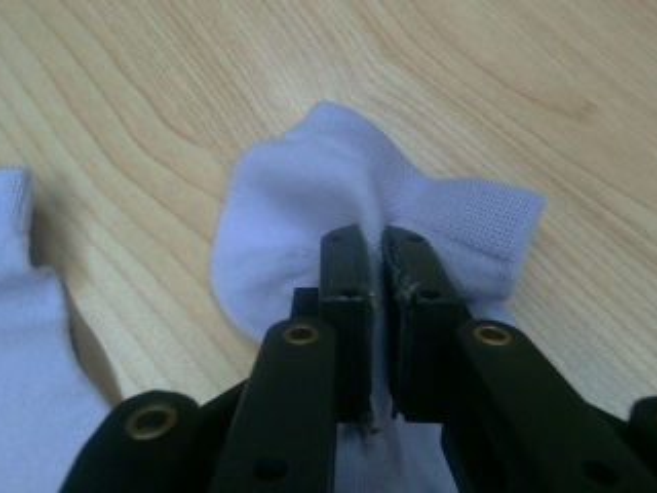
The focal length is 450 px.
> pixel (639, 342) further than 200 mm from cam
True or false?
False
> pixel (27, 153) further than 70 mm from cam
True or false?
True
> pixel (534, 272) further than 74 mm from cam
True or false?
True
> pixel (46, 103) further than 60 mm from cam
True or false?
True
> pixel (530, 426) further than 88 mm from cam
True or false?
False
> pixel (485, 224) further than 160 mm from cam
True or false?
False
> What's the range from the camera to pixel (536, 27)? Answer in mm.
~140 mm
